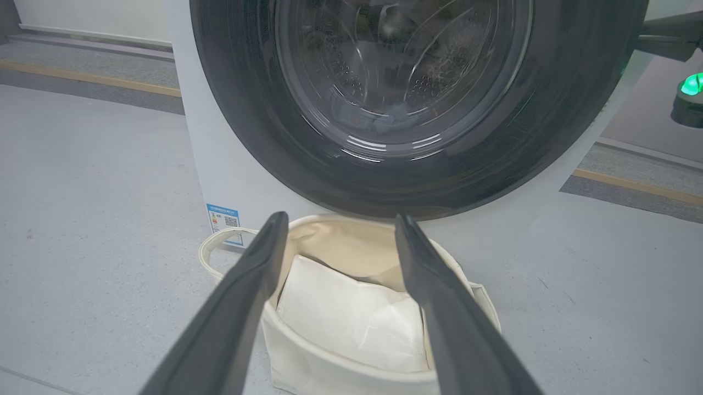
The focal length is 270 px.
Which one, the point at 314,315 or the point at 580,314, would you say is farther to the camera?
the point at 580,314

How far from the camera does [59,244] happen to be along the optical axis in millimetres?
603

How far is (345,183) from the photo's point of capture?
0.400 metres

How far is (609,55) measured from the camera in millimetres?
260

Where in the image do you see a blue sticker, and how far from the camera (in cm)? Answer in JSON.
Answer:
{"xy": [224, 219], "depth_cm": 56.4}

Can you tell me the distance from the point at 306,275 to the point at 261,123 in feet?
0.884

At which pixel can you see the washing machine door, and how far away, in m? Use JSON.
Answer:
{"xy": [571, 99], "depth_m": 0.291}

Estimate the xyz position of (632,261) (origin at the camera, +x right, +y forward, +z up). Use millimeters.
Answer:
(886, 805, -220)

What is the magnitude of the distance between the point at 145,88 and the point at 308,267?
1.311 meters

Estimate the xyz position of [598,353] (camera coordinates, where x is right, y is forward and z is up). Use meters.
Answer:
(0.545, 0.560, -0.355)

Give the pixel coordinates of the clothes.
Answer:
(397, 116)

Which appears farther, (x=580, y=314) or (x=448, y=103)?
(x=580, y=314)

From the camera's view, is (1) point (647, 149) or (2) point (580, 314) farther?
(1) point (647, 149)

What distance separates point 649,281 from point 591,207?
331 millimetres

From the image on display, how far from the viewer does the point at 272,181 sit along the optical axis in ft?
1.564

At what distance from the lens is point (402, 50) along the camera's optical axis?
0.358m

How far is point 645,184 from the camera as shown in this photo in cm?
103.5

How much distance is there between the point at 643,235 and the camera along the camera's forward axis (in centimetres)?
91.8

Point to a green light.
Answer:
(693,84)

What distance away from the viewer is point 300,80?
0.379 metres

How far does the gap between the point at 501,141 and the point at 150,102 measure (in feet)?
5.052
